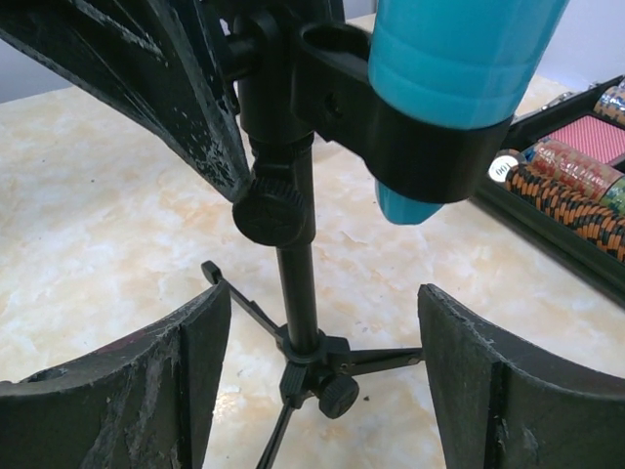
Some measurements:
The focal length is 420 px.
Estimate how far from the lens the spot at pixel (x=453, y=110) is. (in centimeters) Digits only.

7.6

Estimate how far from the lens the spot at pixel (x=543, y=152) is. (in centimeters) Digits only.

36.0

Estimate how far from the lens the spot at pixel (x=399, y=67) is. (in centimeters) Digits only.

7.6

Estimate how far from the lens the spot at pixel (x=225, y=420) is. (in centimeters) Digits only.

25.4

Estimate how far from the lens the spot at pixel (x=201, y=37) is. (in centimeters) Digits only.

9.2

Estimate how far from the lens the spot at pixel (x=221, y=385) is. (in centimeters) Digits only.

27.0

